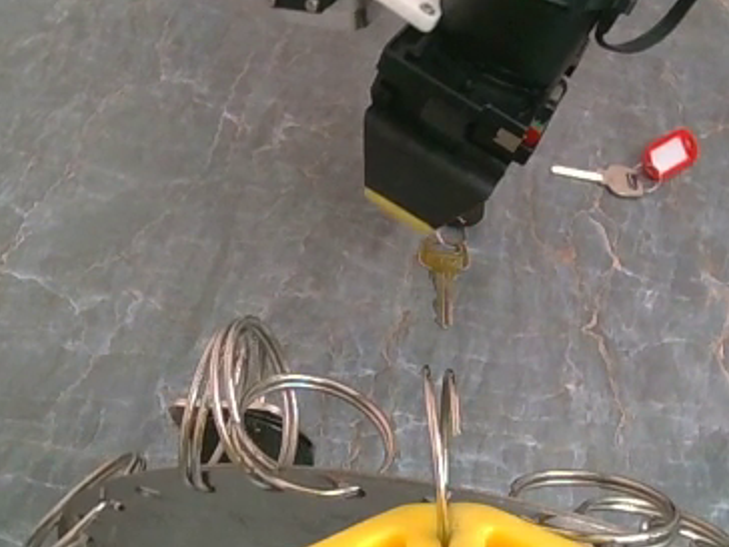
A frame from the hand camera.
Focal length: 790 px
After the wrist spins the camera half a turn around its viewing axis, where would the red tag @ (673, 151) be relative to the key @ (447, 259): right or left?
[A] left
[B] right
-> A
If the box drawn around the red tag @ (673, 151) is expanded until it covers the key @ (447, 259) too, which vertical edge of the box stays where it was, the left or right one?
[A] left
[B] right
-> B
